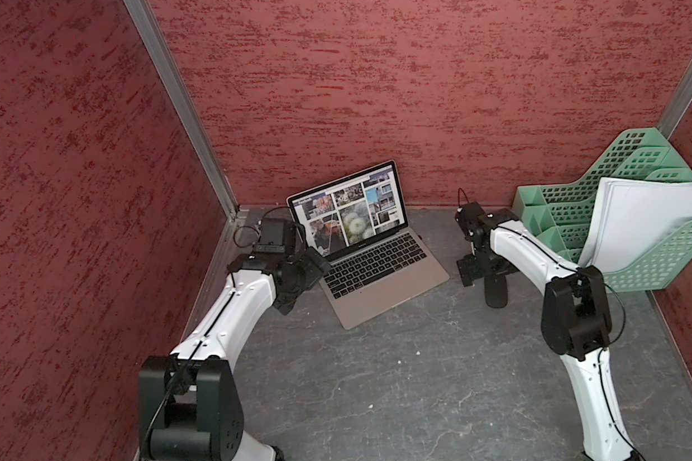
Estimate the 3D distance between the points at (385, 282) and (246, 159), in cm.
52.2
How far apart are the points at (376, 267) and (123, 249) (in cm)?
55.7
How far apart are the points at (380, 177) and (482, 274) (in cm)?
37.7
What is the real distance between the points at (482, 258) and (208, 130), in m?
0.781
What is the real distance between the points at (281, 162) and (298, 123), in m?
0.144
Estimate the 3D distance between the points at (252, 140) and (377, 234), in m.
0.420
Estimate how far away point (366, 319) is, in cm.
99.1
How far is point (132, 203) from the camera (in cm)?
82.4
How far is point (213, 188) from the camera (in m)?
1.170
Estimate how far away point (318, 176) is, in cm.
118.6
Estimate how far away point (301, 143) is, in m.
1.089
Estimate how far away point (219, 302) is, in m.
0.542
